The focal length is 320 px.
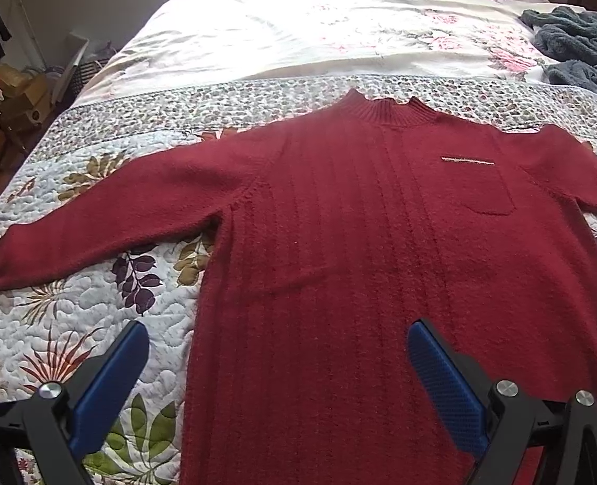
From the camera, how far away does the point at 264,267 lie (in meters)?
0.300

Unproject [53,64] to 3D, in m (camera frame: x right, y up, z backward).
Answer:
(-1.851, 1.350, -1.625)

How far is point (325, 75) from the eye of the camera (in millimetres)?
554

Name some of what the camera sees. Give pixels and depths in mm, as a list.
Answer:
- sweater (362,271): 296 mm
- quilt (69,329): 267 mm

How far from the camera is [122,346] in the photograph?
9.1cm

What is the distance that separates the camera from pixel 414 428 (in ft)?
0.695

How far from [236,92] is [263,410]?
1.714 feet

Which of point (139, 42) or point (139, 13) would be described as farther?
point (139, 13)

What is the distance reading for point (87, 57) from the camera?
57.32 inches

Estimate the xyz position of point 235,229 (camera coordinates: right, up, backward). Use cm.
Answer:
(-6.5, 1.3, -32.6)

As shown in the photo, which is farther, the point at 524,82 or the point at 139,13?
the point at 139,13

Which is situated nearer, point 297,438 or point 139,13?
point 297,438

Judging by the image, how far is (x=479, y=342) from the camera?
0.249 meters

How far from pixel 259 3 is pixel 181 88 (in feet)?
1.921

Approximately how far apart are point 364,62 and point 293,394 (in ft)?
1.990

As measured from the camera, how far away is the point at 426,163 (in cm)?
38.8

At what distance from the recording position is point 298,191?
0.365 metres

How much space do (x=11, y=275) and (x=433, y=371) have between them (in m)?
0.474
